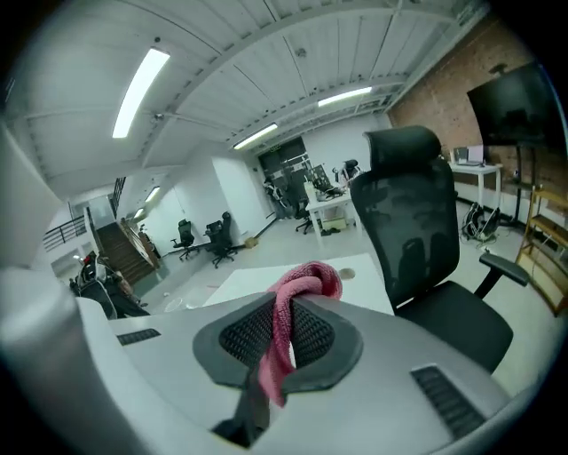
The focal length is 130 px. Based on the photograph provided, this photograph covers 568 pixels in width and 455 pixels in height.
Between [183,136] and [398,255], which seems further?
[183,136]

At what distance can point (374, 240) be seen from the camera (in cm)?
38.9

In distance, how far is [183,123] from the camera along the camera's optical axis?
1.81 m

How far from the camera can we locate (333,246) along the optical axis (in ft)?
6.78

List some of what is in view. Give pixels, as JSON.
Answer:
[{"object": "cloth", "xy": [281, 307]}, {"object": "chair", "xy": [417, 223]}]

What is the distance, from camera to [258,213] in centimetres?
430.1

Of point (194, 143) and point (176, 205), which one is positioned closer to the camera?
point (194, 143)

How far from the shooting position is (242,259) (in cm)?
280.6

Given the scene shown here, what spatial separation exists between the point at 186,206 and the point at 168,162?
1413 millimetres

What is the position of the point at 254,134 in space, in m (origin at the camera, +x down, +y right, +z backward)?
(-2.162, -0.628, -2.805)

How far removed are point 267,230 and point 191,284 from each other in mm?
2585

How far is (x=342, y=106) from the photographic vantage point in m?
2.83

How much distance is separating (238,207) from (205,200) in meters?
0.94

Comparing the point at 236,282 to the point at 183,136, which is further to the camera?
the point at 183,136

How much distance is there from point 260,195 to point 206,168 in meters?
2.08

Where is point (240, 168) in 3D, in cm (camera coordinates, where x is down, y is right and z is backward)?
(-179.4, -127.2, -392.2)

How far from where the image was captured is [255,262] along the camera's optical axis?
2482 mm

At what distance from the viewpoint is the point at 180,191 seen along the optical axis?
353.7cm
